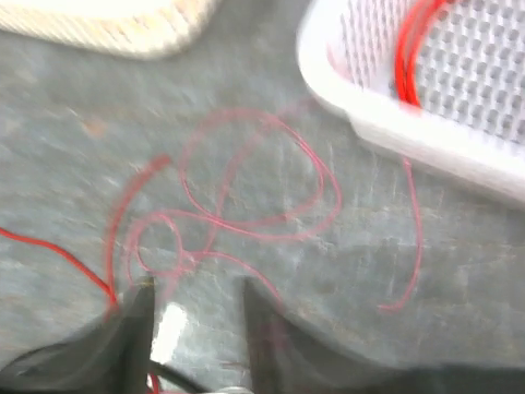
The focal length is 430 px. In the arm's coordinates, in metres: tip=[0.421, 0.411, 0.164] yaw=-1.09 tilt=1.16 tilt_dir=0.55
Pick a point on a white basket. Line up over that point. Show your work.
White basket: at (469, 96)
Spot straight below the gripper: (235, 319)
Error right in the picture ≈ 0.168 m
Error up in the picture ≈ 0.146 m
Picture right, in the arm's axes = (cos(yaw), sin(yaw)) = (cos(-1.09), sin(-1.09)) = (0.462, -0.887)
Picture up, in the arm's axes = (-sin(yaw), cos(yaw)) = (0.887, 0.462)
Move = error right · picture right + error up · picture up = 0.168 · (0.462, -0.887) + 0.146 · (0.887, 0.462) = (0.207, -0.082) m
New position = tip + move = (0.421, 0.411) + (0.207, -0.082) = (0.628, 0.329) m
Distance to move = √(0.207² + (-0.082)²) = 0.223 m
Lined up before moving (within 0.02 m)? 0.223 ≥ 0.02, so no
